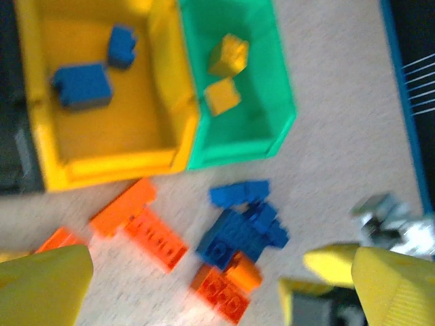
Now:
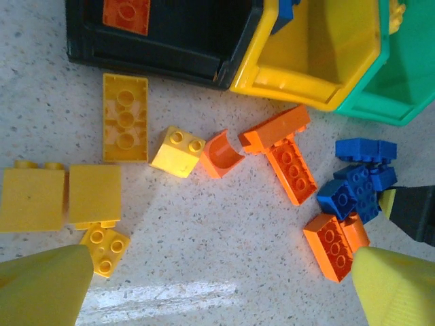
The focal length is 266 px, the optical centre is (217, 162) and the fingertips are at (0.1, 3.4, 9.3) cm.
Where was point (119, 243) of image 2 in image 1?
out of view
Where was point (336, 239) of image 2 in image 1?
[221, 288]
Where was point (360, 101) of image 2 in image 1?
[210, 153]
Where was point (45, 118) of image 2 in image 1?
out of view
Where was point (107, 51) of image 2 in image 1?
out of view
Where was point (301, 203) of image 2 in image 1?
[173, 267]
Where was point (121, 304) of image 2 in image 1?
out of view
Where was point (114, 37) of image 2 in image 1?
out of view
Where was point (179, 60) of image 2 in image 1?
out of view
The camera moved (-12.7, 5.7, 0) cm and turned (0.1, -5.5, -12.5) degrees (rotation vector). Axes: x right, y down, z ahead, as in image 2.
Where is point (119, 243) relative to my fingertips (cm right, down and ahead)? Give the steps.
Same point in image 1: out of view, so can't triangulate
Depth ≈ 19.7 cm
Right of the camera = (x - centre x) × depth / focal length = (119 - 217) × 19.7 / 266 = -7.3 cm
Down from the camera = (y - centre y) × depth / focal length = (243 - 162) × 19.7 / 266 = 6.0 cm
From the fingertips = (right, down, depth) - fingertips = (-7.3, 6.0, 19.7) - (0.1, 3.4, 9.3) = (-7.4, 2.6, 10.4) cm
If I closed now, would that point be between the fingertips? no
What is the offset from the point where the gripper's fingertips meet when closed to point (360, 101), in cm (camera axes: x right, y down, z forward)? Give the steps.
Same point in image 1: (210, 153)
Lens distortion: small
With the camera's turn undone = (210, 153) rotated by (-0.1, 5.5, 12.5) degrees = (237, 155)
Shift in x = 237 - 360 = -123 px
Pixels from centre = 237 - 217 = 20 px
Depth = (focal length × move right - pixels from centre × move ahead) / shift = (266 × (-12.7) - 20 × 0) / (-123) = (-3378.2 - 0) / (-123) = -3378.2 / (-123) = 27.5 cm
Right of the camera ≈ 15.0 cm
Down from the camera ≈ -6.4 cm
From the fingertips = (right, down, depth) - fingertips = (15.0, -6.4, 27.5) - (0.1, 3.4, 9.3) = (14.9, -9.8, 18.2) cm
If I closed now, would that point be between the fingertips? no
